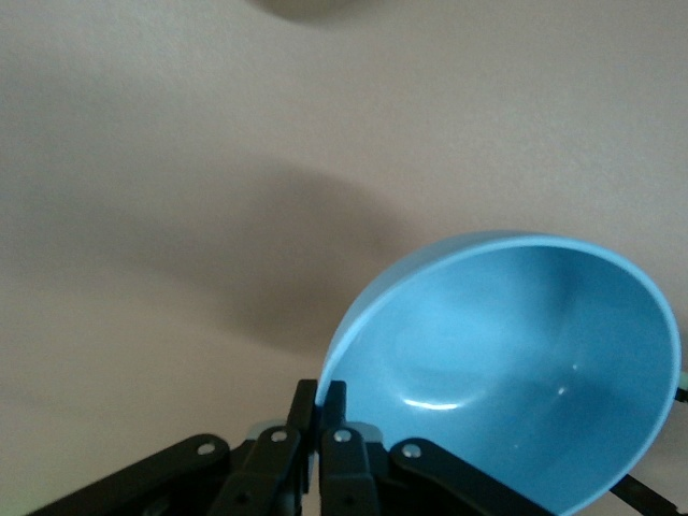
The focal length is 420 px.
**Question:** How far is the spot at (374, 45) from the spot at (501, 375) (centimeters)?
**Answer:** 21

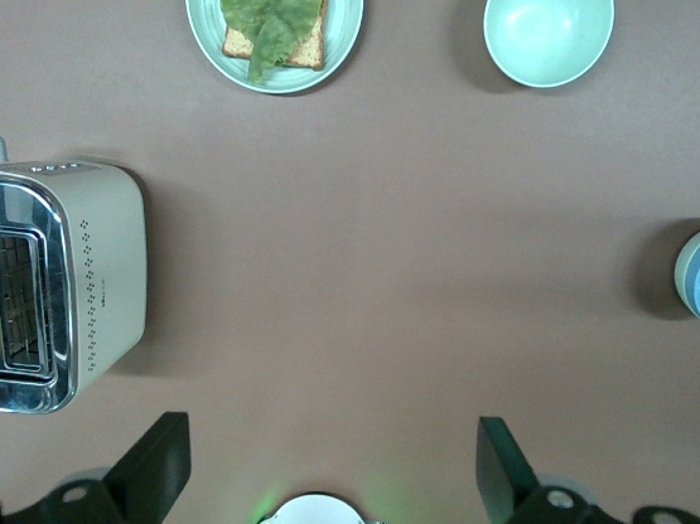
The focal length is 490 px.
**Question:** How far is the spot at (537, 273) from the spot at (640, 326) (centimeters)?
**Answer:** 16

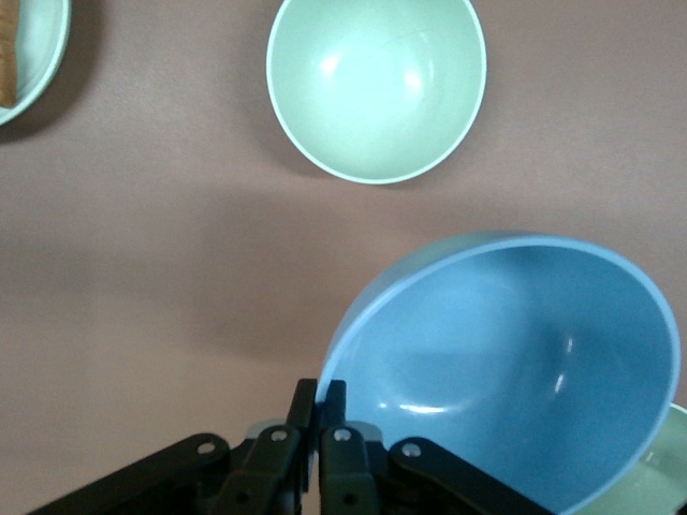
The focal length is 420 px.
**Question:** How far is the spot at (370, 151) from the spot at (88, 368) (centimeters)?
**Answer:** 29

